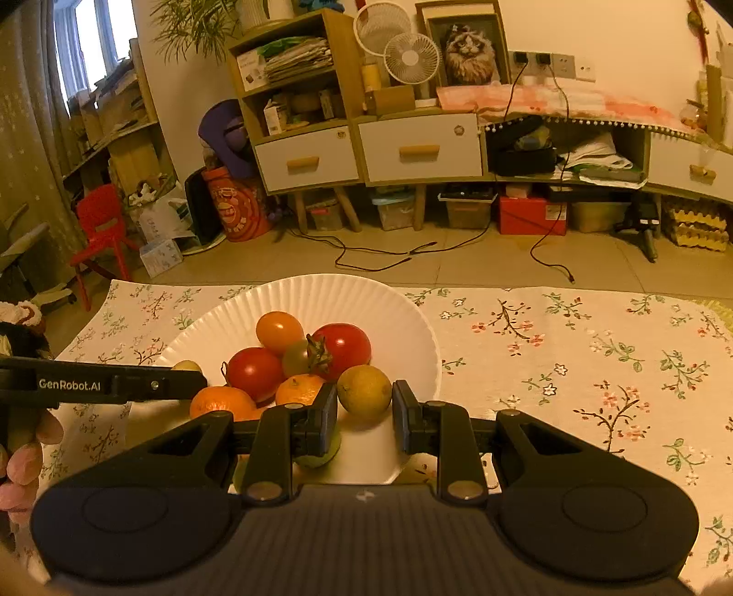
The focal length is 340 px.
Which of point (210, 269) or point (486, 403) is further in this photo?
point (210, 269)

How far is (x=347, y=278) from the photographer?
0.261 metres

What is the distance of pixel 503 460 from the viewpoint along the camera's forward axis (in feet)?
0.252

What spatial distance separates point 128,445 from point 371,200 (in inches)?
43.08

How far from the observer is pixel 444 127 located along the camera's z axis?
2.855 ft

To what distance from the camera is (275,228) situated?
1.424 metres

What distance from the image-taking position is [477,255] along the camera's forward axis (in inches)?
37.93

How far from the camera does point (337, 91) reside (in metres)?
1.007

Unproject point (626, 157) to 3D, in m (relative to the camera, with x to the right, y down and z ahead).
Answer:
(0.818, -0.483, 0.745)

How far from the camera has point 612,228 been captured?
898 mm

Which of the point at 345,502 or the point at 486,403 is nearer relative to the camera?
the point at 345,502

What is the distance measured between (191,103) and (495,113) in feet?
4.594

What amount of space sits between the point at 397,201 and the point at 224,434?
43.85 inches

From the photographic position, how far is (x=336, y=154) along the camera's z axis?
102.6cm

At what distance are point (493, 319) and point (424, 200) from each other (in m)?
0.920

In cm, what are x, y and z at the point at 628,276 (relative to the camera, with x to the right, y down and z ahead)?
(74.1, -9.9, 73.9)

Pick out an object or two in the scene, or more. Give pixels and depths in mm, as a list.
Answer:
- yellowish fruit (363, 391): 142 mm
- plate (403, 330): 211 mm

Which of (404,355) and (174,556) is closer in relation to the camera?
(174,556)
